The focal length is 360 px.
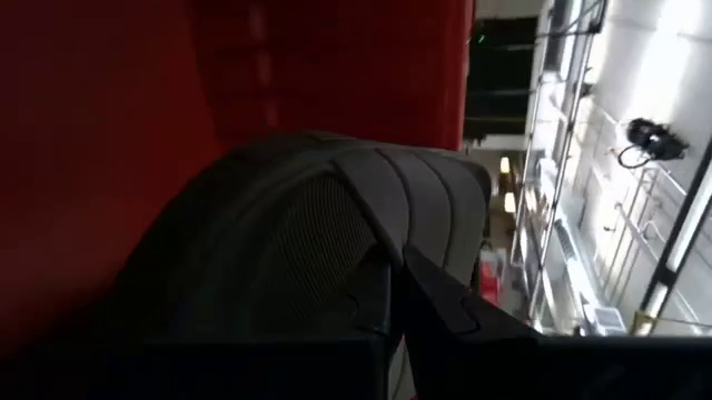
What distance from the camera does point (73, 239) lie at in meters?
0.206

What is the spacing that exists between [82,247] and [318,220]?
0.180 meters

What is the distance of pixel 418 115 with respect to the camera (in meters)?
0.245

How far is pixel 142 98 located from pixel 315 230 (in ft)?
0.650

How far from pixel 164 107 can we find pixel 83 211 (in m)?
0.090

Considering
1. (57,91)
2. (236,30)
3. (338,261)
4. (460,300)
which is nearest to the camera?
(460,300)

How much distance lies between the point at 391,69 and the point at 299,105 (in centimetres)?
7.6

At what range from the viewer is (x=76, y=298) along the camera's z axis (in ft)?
0.688

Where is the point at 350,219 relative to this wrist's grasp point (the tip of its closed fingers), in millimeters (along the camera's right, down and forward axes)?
(-13, -14, 8)

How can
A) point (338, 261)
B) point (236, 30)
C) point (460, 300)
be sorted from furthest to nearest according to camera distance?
point (236, 30)
point (338, 261)
point (460, 300)

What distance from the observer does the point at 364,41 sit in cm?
23.6

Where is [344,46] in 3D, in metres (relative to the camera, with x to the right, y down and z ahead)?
(-0.010, -0.107, 0.242)

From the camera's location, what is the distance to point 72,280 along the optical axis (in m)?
0.207

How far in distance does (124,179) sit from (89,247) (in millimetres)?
47

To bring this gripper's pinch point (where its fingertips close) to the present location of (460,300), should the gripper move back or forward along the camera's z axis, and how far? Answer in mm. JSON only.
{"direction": "back", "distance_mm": 40}

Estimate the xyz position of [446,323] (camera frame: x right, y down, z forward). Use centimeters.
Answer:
(1.5, 2.1, 6.2)

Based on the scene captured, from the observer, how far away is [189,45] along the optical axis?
0.270 metres

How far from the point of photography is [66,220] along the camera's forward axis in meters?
0.202

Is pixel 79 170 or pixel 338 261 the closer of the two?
pixel 338 261

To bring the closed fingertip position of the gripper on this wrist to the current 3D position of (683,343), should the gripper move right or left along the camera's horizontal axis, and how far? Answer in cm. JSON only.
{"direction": "right", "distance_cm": 2.2}

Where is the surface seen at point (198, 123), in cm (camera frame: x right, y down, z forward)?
(-12.8, -6.4, 28.7)

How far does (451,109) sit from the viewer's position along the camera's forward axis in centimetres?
23.8

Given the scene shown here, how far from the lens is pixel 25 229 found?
0.605 ft

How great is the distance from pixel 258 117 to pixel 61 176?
0.135 meters

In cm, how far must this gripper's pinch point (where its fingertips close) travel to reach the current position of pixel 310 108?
19.1

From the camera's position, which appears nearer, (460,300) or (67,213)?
(460,300)

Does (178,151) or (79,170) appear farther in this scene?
(178,151)
